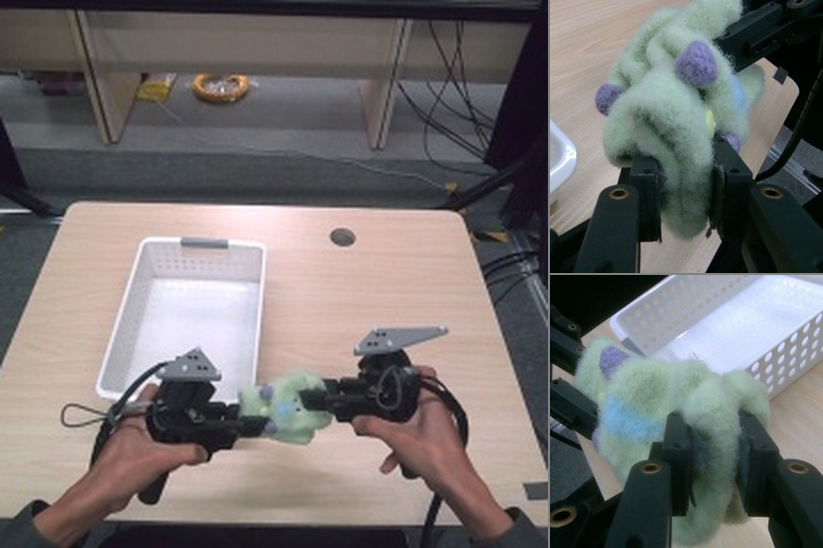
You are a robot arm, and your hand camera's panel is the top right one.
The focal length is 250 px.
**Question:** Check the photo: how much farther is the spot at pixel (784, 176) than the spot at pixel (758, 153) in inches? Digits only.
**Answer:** 37.3

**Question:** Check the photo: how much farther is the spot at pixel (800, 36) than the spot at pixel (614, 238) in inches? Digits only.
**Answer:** 3.2

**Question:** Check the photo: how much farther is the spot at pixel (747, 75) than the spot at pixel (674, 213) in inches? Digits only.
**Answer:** 2.2

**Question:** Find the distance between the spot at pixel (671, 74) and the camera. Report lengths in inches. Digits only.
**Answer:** 4.2

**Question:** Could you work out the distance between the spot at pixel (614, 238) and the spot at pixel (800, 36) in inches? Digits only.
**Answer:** 5.2

